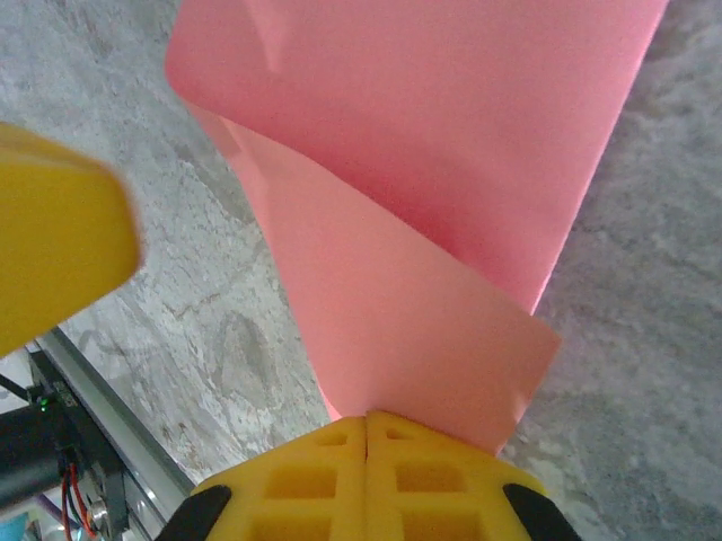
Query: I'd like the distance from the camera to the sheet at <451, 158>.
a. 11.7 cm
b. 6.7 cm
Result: b.
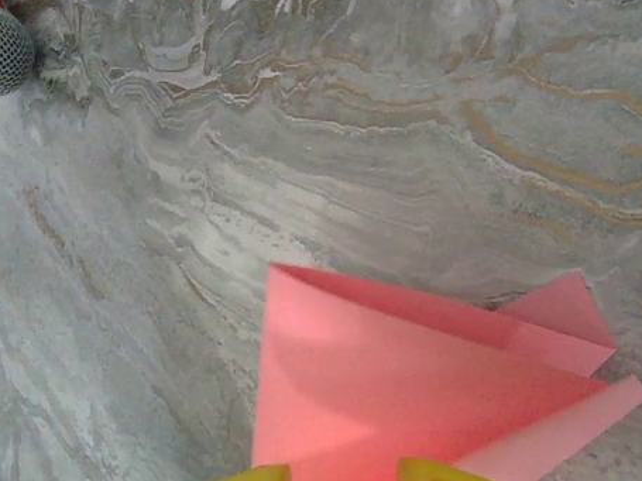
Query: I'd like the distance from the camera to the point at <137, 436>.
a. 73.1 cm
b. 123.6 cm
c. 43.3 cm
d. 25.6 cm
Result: d.
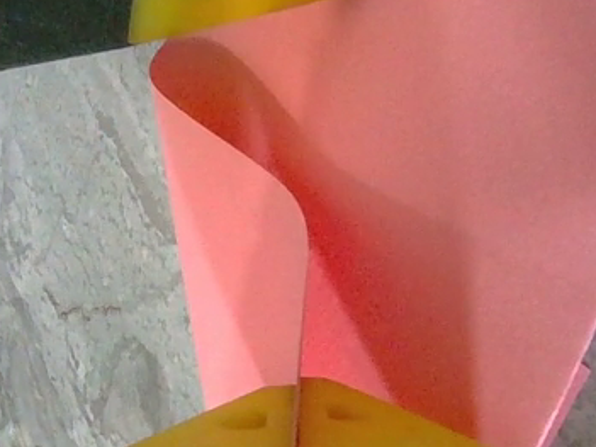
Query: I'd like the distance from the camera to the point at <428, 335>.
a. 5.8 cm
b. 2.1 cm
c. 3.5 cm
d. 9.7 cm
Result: d.
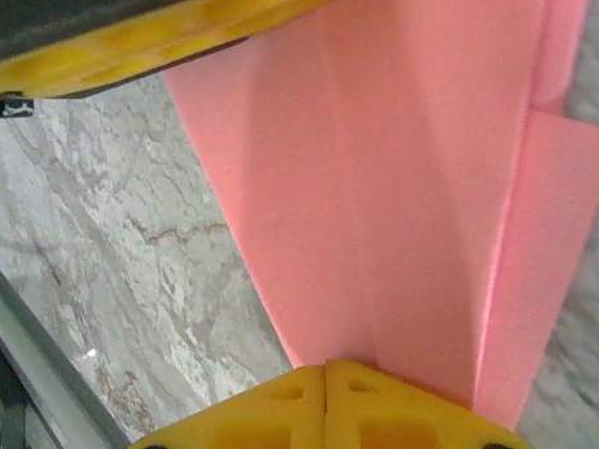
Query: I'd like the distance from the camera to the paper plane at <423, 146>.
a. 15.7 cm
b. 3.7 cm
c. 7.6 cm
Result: c.
